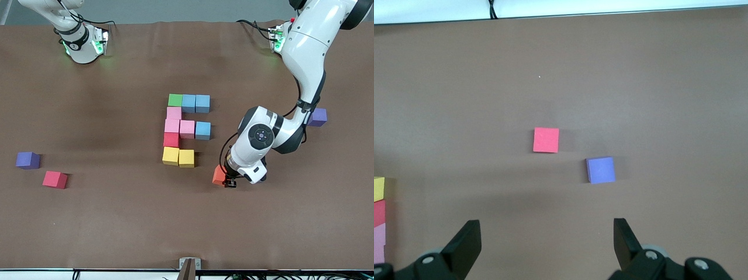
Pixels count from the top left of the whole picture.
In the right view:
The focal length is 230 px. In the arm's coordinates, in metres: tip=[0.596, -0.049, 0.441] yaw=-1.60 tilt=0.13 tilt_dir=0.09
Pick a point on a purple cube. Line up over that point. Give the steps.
Purple cube: pixel (600, 169)
Where the gripper would land: (559, 165)
Error right in the image ≈ 0.100 m
Error up in the image ≈ -0.005 m
Image right, in the arm's axes = (cos(yaw), sin(yaw)) = (cos(-1.60), sin(-1.60)) = (-0.029, -1.000)
Image up, in the arm's axes = (-sin(yaw), cos(yaw)) = (1.000, -0.029)
Move = error right * image right + error up * image up = 0.100 * (-0.029, -1.000) + (-0.005) * (1.000, -0.029) = (-0.008, -0.100) m
New position = tip + move = (0.596, -0.049) + (-0.008, -0.100) = (0.588, -0.149) m
Length of the move = sqrt((-0.008)^2 + (-0.100)^2) = 0.100 m
Lined up before the move (within 0.02 m)? 0.100 >= 0.02, so no
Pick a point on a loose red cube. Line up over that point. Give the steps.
Loose red cube: pixel (545, 140)
Where the gripper would land: (559, 165)
Error right in the image ≈ -0.032 m
Error up in the image ≈ 0.065 m
Image right, in the arm's axes = (cos(yaw), sin(yaw)) = (cos(-1.60), sin(-1.60)) = (-0.029, -1.000)
Image up, in the arm's axes = (-sin(yaw), cos(yaw)) = (1.000, -0.029)
Move = error right * image right + error up * image up = -0.032 * (-0.029, -1.000) + 0.065 * (1.000, -0.029) = (0.066, 0.030) m
New position = tip + move = (0.596, -0.049) + (0.066, 0.030) = (0.662, -0.019) m
Length of the move = sqrt(0.066^2 + 0.030^2) = 0.072 m
Lined up before the move (within 0.02 m)? 0.072 >= 0.02, so no
